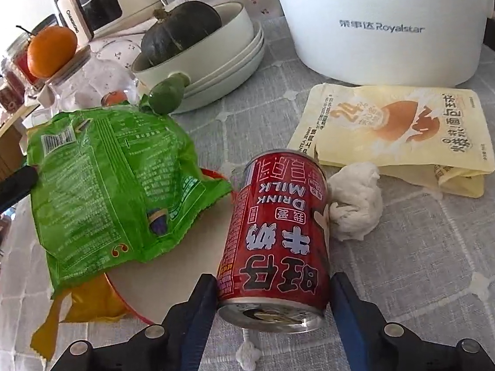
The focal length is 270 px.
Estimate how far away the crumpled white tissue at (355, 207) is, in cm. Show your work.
True size ≈ 4.5 cm
Edge pixels: (353, 162), (358, 240)
Size in pixels = √((358 − 353)² + (240 − 162)²) = 78 px
Depth = focal length × true size / size in pixels = 270 × 4.5 / 78 = 15.6 cm
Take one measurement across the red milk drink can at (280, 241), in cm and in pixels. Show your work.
True size ≈ 4.6 cm
Edge pixels: (226, 240), (329, 242)
Size in pixels = √((329 − 226)² + (242 − 240)²) = 103 px
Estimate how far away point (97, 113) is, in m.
0.168
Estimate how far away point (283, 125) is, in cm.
22.1
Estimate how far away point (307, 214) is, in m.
0.118
